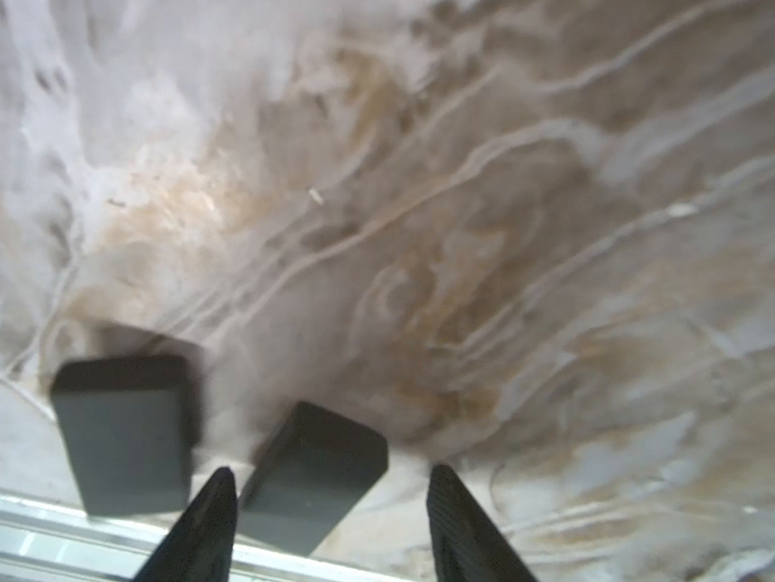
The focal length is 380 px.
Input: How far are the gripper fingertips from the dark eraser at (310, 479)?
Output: 0.9 centimetres
